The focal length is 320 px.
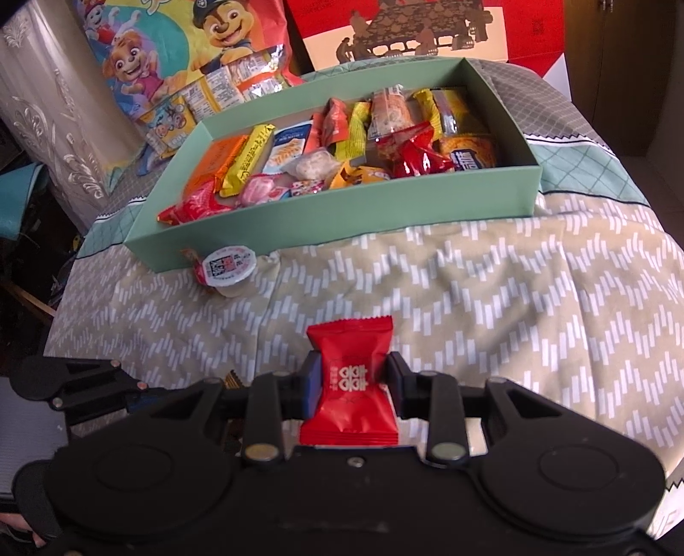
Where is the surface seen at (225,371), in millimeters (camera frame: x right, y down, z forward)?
(-97, 67, 222)

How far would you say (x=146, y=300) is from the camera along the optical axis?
0.29 meters

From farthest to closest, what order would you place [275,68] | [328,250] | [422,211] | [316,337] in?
1. [275,68]
2. [328,250]
3. [422,211]
4. [316,337]

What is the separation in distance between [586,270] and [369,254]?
167 mm

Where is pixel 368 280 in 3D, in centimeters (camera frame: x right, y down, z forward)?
(1.1, -0.2, 23.4)

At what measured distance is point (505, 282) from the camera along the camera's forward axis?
0.20 meters

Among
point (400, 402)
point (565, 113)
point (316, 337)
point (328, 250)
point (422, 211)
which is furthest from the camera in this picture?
point (565, 113)

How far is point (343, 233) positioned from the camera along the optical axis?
24.5cm

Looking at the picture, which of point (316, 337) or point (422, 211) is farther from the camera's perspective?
point (422, 211)

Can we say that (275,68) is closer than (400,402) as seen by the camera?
No

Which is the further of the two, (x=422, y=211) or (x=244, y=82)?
(x=244, y=82)

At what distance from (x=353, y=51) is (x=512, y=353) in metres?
0.52

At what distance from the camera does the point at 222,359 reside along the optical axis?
8.99 inches

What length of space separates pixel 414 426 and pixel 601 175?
0.29 meters

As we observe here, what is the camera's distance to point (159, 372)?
0.24 m

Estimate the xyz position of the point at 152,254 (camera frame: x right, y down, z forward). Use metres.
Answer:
(-0.203, -0.029, 0.275)

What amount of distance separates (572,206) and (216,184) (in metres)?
0.37

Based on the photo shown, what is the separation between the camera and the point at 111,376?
0.15 meters

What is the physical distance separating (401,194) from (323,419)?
0.15m

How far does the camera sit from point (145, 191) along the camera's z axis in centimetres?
42.8

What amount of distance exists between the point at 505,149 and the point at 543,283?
0.420 feet

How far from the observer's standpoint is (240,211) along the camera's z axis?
0.23m

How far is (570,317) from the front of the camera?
6.76 inches
